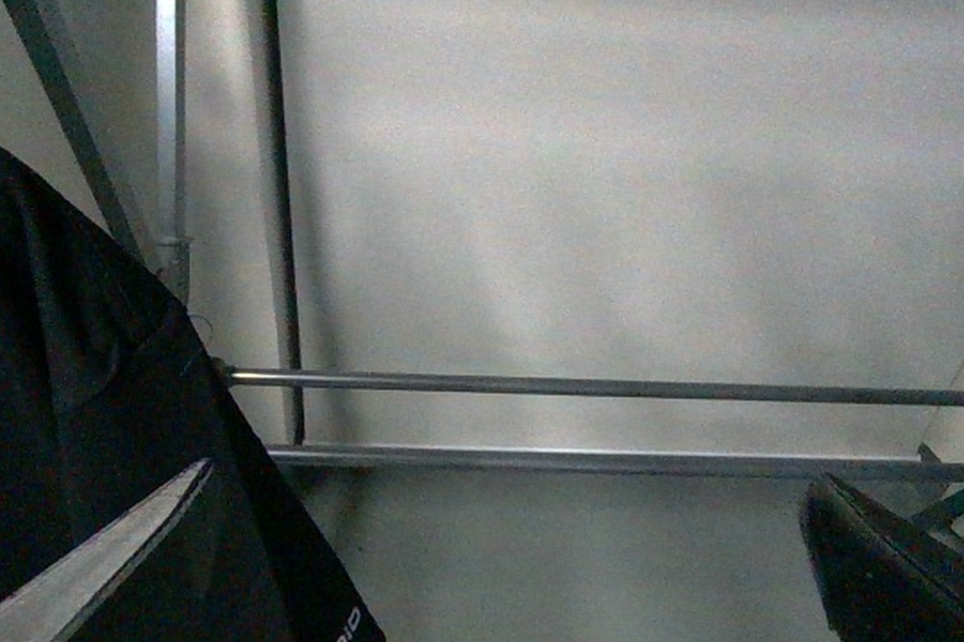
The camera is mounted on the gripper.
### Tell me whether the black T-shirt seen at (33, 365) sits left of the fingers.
Yes

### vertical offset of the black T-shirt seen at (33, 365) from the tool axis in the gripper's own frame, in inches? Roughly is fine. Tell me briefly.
Shift 3 inches down.

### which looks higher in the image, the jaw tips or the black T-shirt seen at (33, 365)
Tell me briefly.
The black T-shirt seen at (33, 365) is higher in the image.

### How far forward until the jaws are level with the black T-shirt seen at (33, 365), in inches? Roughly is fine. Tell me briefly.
Roughly 6 inches.

